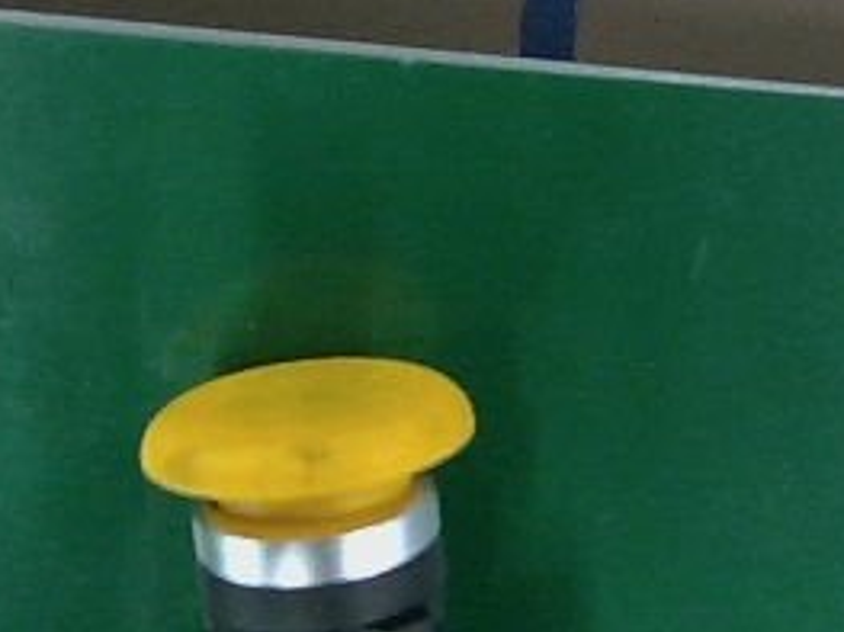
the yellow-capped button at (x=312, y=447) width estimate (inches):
0.9
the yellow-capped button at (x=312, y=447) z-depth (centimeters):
17.3
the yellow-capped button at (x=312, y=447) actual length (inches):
1.6
